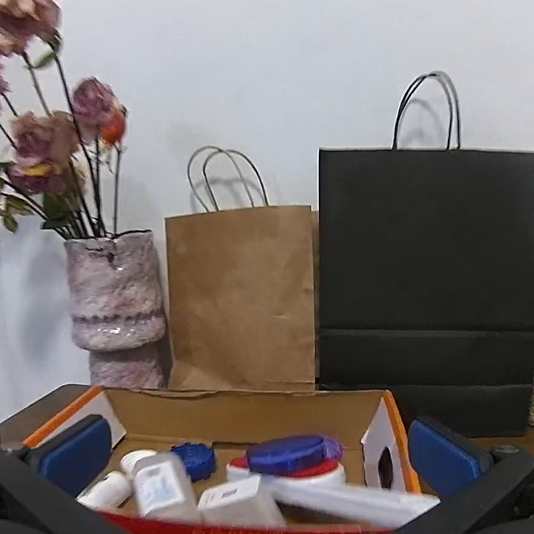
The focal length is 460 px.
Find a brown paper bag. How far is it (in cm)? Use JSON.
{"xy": [241, 268], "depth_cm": 56.9}
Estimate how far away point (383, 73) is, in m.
0.532
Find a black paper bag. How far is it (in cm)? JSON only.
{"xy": [429, 241], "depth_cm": 46.5}
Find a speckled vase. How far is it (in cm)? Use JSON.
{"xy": [114, 276], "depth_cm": 55.3}
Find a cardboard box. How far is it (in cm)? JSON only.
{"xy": [152, 418], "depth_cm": 51.3}
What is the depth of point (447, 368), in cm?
48.0
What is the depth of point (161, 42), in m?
0.590
